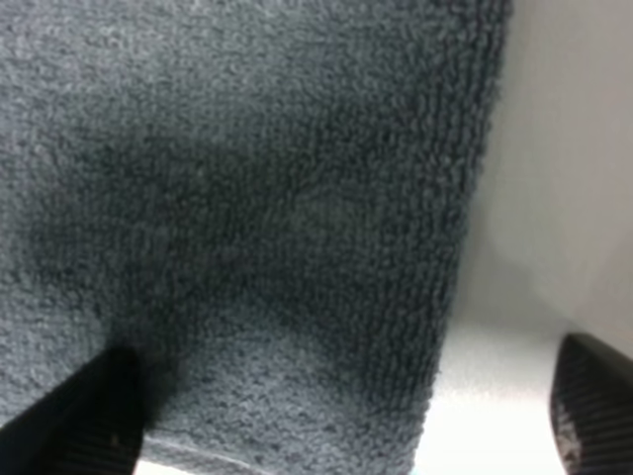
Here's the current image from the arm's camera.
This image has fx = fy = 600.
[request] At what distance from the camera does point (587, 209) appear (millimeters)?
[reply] 101 millimeters.
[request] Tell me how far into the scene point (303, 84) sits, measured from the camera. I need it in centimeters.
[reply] 10.2 centimeters.
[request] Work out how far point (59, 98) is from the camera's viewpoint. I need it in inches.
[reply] 4.3 inches.
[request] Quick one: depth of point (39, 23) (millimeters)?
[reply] 107 millimeters.
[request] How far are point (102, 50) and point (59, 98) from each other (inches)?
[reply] 0.5 inches.
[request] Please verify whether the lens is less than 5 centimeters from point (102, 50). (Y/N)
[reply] N.
